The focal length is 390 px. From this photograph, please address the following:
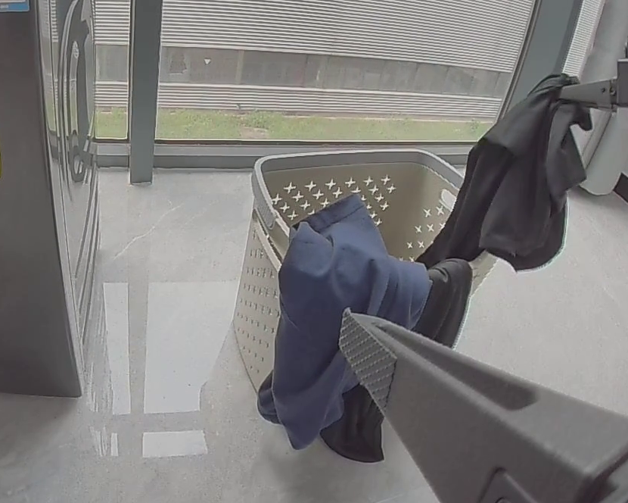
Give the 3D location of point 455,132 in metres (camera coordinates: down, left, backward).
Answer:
(-0.450, -0.605, -1.651)

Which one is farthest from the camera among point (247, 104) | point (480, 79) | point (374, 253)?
point (480, 79)

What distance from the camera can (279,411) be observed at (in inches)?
20.89

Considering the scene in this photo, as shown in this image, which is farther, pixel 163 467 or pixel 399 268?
pixel 163 467

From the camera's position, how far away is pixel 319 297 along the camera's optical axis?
0.44 meters

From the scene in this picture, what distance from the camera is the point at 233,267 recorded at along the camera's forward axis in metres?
0.91

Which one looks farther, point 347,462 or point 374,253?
point 347,462

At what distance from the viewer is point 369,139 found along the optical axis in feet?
4.84

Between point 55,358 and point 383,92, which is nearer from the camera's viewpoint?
point 55,358

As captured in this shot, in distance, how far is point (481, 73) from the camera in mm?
1497

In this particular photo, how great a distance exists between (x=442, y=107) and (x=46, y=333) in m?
1.52

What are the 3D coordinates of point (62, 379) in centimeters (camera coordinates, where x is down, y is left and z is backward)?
(21.4, 34.6, -51.5)

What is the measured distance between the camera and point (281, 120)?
1.26m

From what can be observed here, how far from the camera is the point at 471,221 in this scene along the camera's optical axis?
576 millimetres

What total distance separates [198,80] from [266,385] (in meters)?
0.87

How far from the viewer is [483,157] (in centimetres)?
54.4

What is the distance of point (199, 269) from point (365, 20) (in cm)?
90.2

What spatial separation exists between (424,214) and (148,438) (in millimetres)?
616

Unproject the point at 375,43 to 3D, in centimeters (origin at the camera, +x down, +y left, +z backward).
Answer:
(-64.2, -23.8, -121.1)

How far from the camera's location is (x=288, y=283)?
44.6 cm

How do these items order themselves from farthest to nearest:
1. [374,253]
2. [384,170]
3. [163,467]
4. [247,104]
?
[247,104]
[384,170]
[163,467]
[374,253]

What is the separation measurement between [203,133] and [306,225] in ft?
2.79

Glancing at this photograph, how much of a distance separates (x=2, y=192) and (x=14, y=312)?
0.19 metres
